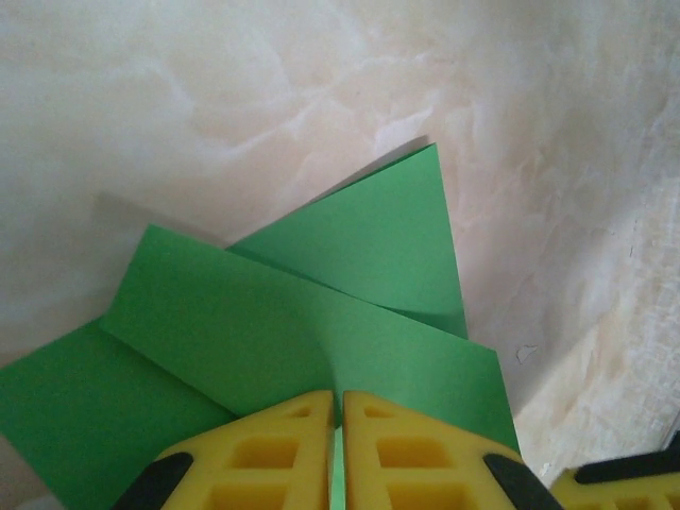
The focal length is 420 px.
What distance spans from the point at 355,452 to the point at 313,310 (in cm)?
2.8

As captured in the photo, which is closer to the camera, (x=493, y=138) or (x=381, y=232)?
(x=381, y=232)

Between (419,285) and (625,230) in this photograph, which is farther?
(625,230)

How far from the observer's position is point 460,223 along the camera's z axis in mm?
117

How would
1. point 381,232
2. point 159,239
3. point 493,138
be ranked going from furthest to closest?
point 493,138
point 381,232
point 159,239

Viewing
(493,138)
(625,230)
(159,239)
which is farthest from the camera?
(625,230)

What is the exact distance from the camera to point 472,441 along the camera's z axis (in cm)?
6.8

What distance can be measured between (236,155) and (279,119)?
0.037 ft

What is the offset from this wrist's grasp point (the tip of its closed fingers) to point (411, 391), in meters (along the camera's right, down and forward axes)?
(0.019, 0.000, 0.013)

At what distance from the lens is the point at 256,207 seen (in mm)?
76

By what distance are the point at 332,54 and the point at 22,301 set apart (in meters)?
0.067

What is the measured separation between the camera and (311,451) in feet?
0.214

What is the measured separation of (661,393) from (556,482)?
0.289 meters

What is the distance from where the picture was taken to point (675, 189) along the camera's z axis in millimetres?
256

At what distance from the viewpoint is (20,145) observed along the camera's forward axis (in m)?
0.053

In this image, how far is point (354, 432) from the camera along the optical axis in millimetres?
71

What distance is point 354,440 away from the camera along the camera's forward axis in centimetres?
6.9

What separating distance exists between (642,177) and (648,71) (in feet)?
0.166

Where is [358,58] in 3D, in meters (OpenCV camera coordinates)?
(0.005, -0.041, 0.085)

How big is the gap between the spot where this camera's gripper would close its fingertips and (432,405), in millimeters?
32

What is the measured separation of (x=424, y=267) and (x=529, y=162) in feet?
0.206

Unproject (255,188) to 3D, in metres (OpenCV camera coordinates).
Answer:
(-0.014, -0.013, 0.075)

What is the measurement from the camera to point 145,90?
61 mm

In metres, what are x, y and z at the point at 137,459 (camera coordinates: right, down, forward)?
(-0.032, 0.033, 0.067)

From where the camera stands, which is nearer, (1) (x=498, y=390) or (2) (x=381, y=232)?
(2) (x=381, y=232)

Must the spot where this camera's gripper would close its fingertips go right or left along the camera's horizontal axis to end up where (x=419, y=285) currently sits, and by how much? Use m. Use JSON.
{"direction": "right", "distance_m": 0.020}

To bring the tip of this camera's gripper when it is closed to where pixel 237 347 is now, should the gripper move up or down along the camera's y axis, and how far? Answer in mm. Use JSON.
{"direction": "up", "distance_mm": 18}
